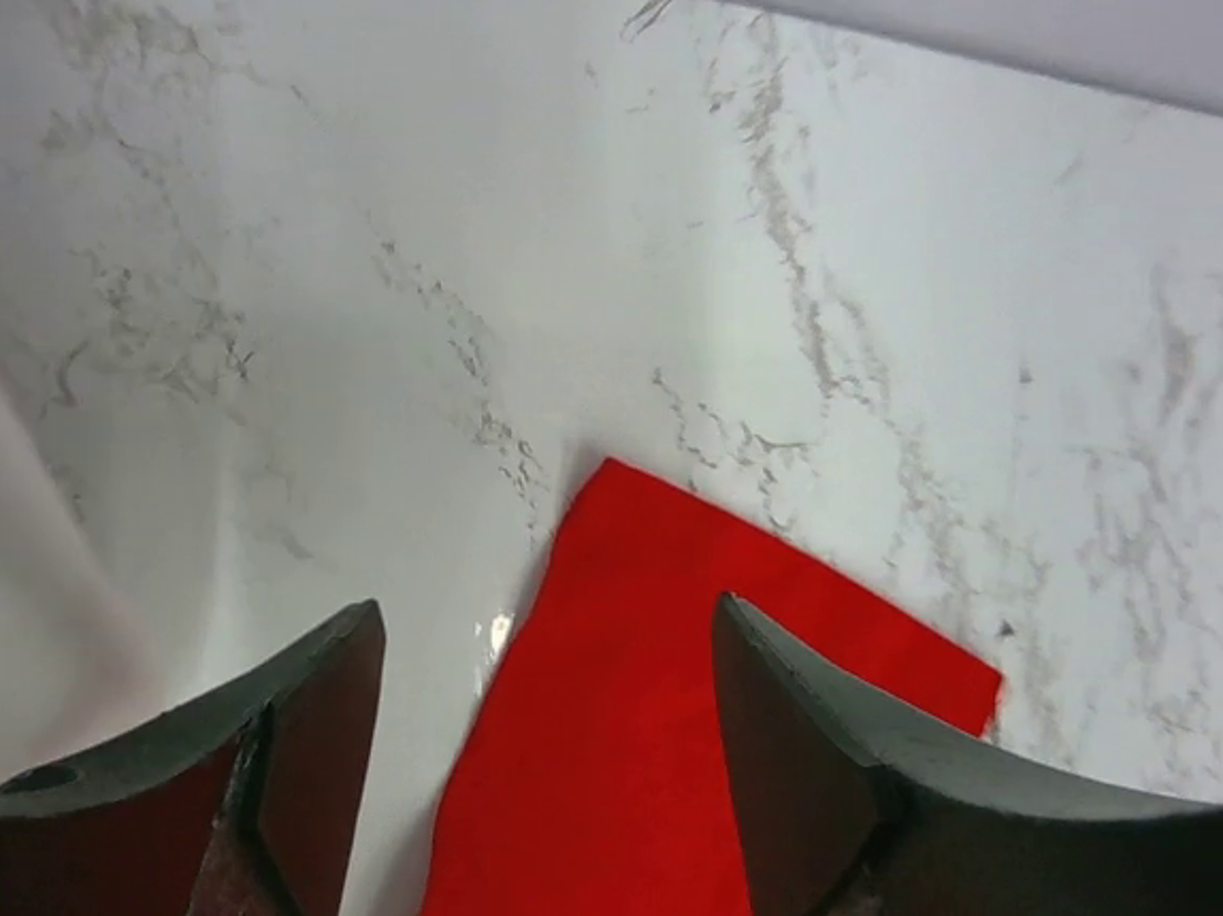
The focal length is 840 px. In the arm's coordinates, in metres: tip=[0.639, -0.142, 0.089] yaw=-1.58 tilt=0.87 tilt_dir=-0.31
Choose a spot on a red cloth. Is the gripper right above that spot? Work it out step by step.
Red cloth: pixel (586, 885)
Where the gripper would land: (460, 573)
Error right in the image: about 0.034 m
Error up in the image: about -0.087 m
Image right, in the arm's axes = (cos(yaw), sin(yaw)) = (cos(-1.58), sin(-1.58)) = (-0.009, -1.000)
Image up, in the arm's axes = (-sin(yaw), cos(yaw)) = (1.000, -0.009)
Move = error right * image right + error up * image up = 0.034 * (-0.009, -1.000) + (-0.087) * (1.000, -0.009) = (-0.087, -0.033) m
New position = tip + move = (0.639, -0.142) + (-0.087, -0.033) = (0.552, -0.175) m
Distance to move = sqrt((-0.087)^2 + (-0.033)^2) = 0.093 m
Lined up (within 0.02 m)? 0.093 >= 0.02, so no
